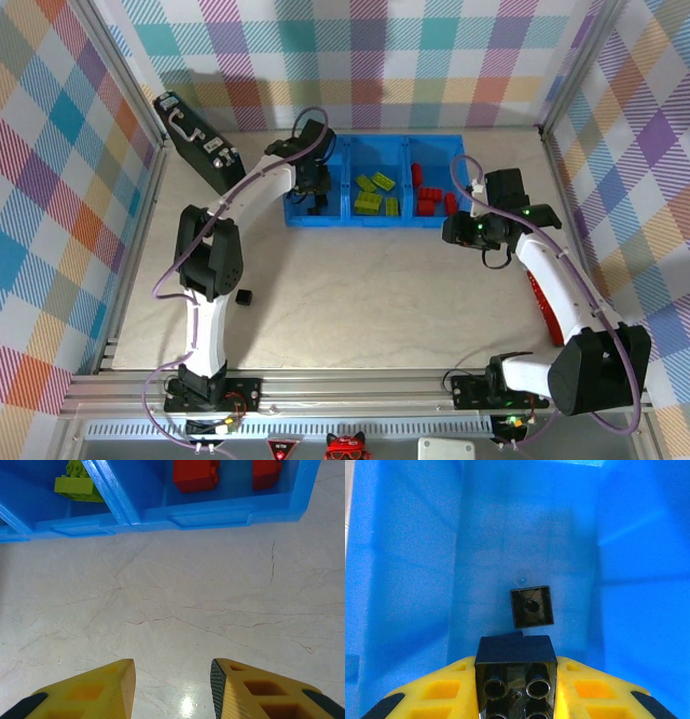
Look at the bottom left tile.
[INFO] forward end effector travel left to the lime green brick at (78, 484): 223 mm
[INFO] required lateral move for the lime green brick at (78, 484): left
